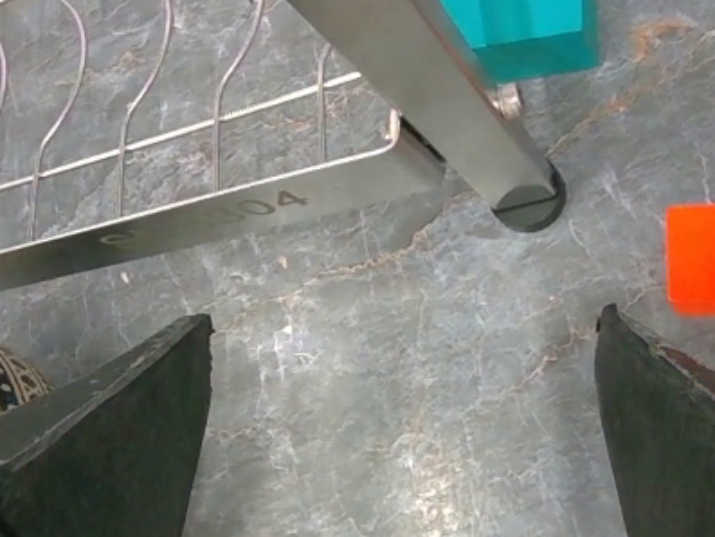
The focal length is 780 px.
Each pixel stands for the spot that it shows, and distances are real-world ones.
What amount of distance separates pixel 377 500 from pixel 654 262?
4.35 inches

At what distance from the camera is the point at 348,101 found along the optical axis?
279mm

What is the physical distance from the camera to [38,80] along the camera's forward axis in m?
0.361

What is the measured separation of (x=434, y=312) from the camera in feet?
0.810

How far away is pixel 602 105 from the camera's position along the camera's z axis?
23.4 cm

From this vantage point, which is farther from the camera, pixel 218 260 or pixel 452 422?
pixel 218 260

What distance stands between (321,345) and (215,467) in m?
0.057

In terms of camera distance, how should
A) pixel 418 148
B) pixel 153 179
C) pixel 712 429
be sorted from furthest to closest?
pixel 153 179, pixel 418 148, pixel 712 429

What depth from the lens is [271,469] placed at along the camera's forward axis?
263 mm

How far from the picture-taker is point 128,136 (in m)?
0.327

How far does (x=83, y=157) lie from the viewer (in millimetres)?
336

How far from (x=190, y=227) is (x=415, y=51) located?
9.7cm

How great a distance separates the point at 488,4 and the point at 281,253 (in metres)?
0.110

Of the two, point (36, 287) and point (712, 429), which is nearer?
point (712, 429)

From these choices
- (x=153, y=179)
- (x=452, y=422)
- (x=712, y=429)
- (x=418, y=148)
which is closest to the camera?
(x=712, y=429)

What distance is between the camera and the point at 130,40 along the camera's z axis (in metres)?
0.338

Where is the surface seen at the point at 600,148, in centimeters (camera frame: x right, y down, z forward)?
(7.5, -3.7, 23.2)

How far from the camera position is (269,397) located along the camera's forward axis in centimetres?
26.9

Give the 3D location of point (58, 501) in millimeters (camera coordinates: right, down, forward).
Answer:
(-32, 25, 86)

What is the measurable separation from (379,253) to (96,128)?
0.150 metres

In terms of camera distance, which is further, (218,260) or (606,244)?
(218,260)

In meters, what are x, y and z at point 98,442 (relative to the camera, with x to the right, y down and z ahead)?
(-0.031, 0.021, 0.097)

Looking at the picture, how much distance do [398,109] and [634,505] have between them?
9.2cm
